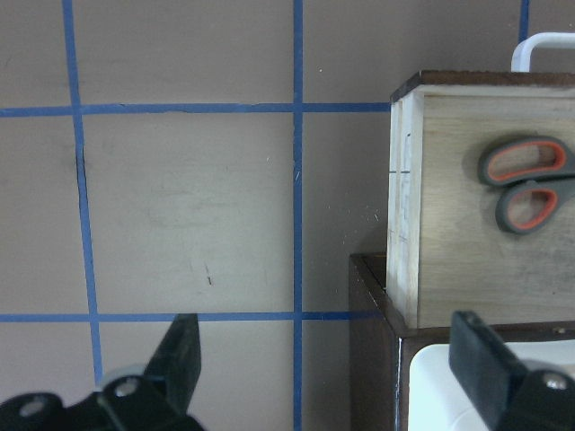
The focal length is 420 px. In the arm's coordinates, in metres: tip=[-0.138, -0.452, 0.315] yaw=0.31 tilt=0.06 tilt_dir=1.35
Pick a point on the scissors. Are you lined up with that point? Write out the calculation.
Scissors: at (535, 165)
Going straight down, the gripper lands at: (303, 206)
Gap right in the picture: about 0.185 m
Gap up in the picture: about 0.047 m
Picture right, in the arm's axes = (cos(yaw), sin(yaw)) = (cos(0.31), sin(0.31)) = (0.952, 0.305)
Picture up, in the arm's axes = (-sin(yaw), cos(yaw)) = (-0.305, 0.952)
Move = gap right * picture right + gap up * picture up = 0.185 * (0.952, 0.305) + 0.047 * (-0.305, 0.952) = (0.162, 0.101) m
New position = tip + move = (-0.138, -0.452) + (0.162, 0.101) = (0.024, -0.351) m
Length of the move = sqrt(0.162^2 + 0.101^2) = 0.191 m
Lined up (within 0.02 m)? 0.191 >= 0.02, so no
